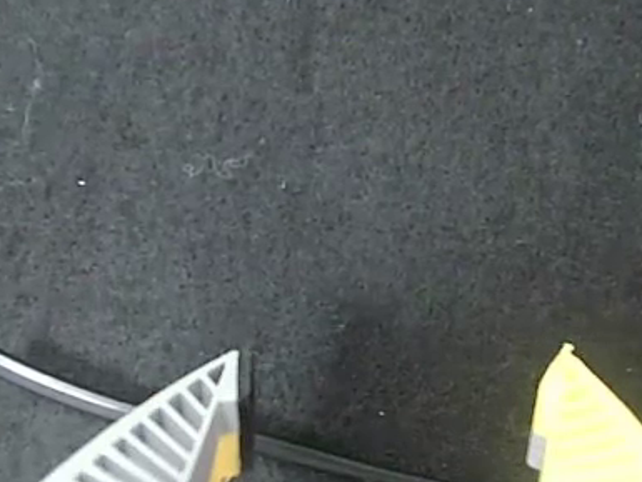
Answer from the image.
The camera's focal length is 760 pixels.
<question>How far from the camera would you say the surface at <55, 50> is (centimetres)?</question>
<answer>14.9</answer>
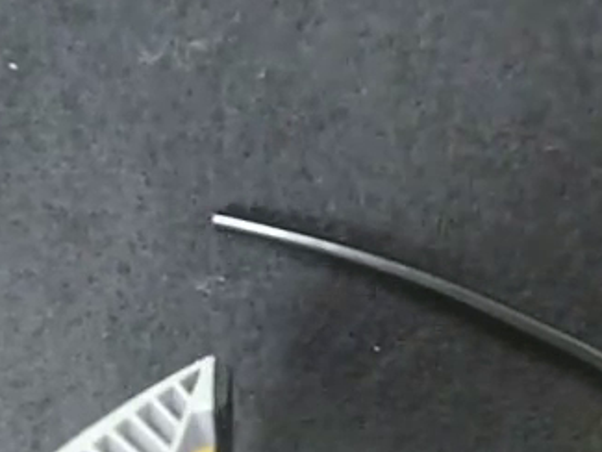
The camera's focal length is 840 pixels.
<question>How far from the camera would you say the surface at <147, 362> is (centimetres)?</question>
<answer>13.6</answer>
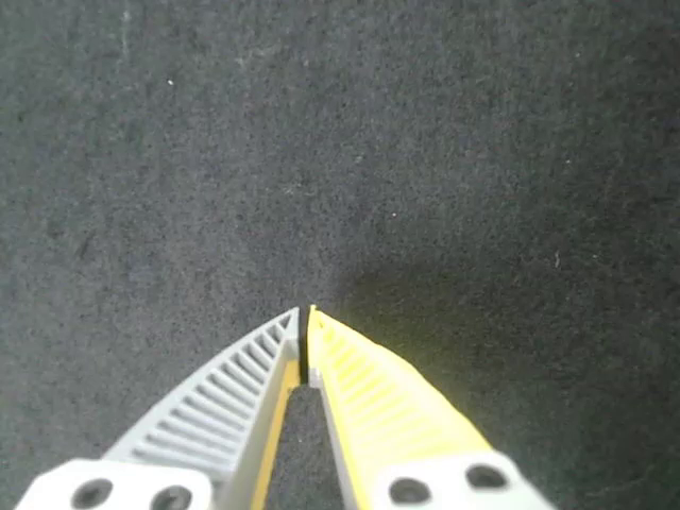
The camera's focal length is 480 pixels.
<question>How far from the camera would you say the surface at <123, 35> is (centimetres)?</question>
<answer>13.6</answer>
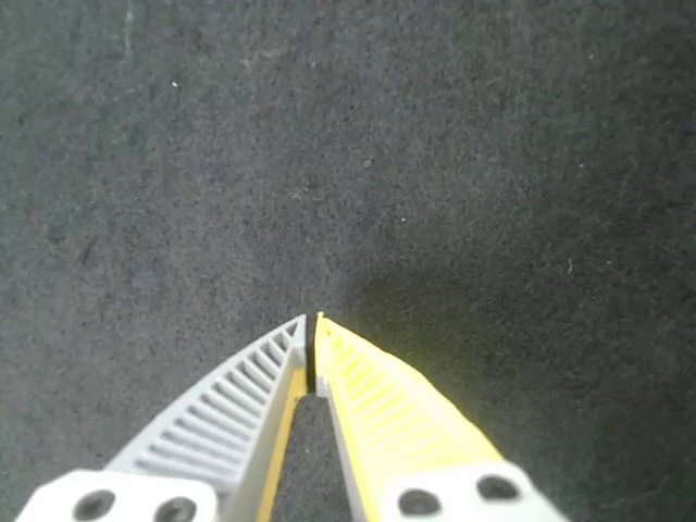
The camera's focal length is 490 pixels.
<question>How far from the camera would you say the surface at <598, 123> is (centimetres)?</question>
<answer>12.8</answer>
